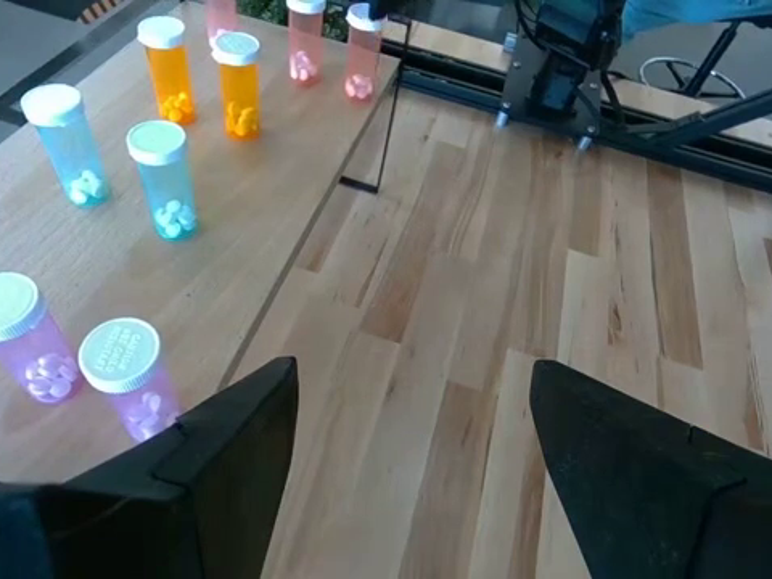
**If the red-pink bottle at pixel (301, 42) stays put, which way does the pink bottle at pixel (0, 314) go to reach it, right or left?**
right

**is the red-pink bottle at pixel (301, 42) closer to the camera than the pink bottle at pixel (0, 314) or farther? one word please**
farther

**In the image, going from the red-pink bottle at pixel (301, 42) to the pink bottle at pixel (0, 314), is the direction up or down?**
down

